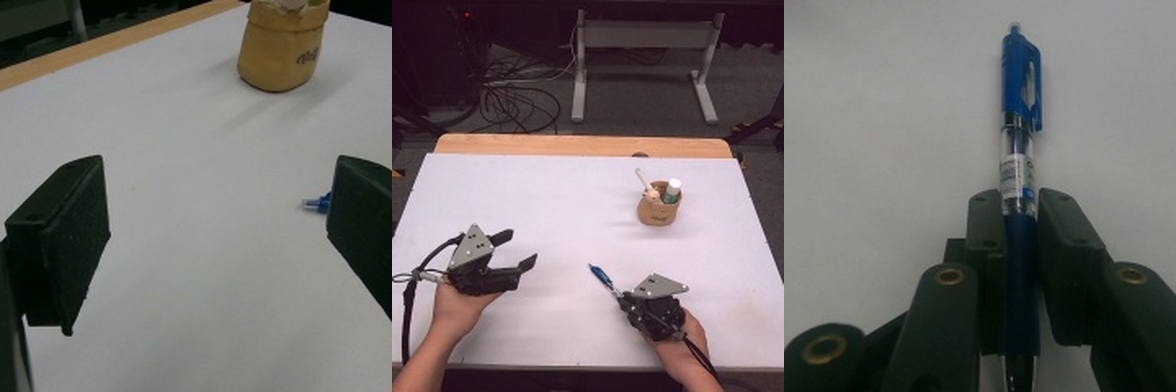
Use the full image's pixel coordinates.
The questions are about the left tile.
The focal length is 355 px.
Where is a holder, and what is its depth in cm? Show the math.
Position in the image: (281, 49)
Edge pixels: (244, 34), (320, 50)
Size in pixels = sqrt((320 - 244)**2 + (50 - 34)**2) = 78 px
Physical size ~ 7.4 cm
Distance = focal length * physical size / size in pixels = 355 * 7.4 / 78 = 33.7 cm
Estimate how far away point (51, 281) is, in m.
0.07
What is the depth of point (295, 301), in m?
0.19
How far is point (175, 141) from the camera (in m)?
0.30
